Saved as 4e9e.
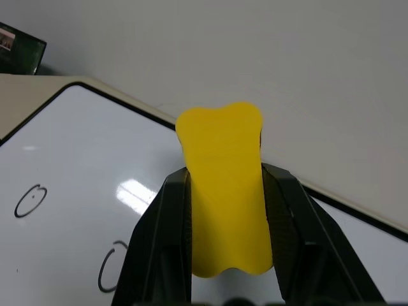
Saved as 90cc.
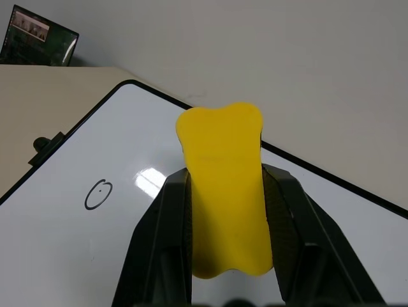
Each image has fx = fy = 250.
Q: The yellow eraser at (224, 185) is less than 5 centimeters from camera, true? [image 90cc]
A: No.
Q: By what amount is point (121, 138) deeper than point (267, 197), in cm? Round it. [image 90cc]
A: 10 centimeters.
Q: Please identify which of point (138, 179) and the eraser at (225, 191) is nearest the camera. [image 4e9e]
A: The eraser at (225, 191).
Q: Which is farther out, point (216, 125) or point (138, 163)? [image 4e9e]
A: Point (138, 163).
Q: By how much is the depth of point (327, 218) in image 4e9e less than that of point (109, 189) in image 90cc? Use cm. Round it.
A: 10 centimeters.
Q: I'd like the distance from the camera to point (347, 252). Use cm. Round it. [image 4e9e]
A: 6 centimeters.
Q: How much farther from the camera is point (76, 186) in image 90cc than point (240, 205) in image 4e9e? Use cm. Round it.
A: 9 centimeters.
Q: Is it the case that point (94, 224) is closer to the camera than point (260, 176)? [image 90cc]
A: No.
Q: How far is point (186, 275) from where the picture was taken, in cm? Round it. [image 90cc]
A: 7 centimeters.
